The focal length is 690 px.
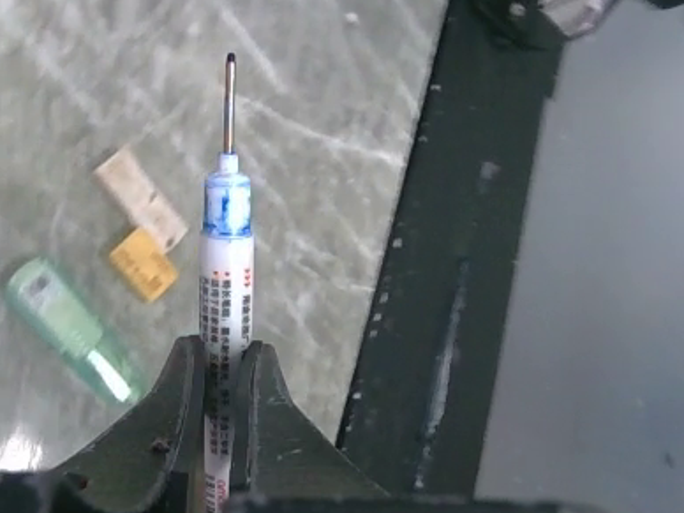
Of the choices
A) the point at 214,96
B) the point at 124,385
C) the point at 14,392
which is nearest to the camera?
the point at 14,392

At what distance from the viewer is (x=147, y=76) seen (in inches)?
14.16

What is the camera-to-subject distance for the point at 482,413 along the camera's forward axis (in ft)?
1.604

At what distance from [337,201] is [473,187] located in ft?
0.409

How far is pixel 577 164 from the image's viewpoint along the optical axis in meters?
0.598

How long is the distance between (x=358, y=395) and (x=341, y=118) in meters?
0.174

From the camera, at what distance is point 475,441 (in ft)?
1.580

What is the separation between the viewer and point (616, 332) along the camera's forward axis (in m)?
0.610

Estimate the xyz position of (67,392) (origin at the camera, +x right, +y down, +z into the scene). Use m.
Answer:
(-0.130, 0.065, 0.314)

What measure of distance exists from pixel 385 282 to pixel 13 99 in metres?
0.247

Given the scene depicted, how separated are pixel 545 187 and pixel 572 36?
5.68 inches

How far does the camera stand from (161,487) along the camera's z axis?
2.77 inches

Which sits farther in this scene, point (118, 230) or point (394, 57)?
point (394, 57)

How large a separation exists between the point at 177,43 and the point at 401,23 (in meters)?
0.179

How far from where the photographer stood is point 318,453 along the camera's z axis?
86 millimetres

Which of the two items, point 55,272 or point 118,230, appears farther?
point 118,230

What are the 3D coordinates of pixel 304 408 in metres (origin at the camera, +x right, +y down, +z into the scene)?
(-0.023, 0.088, 0.401)

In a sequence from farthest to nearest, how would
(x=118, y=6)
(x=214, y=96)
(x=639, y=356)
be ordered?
(x=639, y=356), (x=214, y=96), (x=118, y=6)

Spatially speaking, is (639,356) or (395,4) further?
(639,356)

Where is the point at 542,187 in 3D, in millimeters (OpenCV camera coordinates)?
(155, -54, 564)

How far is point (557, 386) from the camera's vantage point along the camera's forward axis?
0.551 meters

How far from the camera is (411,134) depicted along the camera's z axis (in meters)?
0.484

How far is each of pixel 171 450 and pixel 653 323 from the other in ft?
2.094
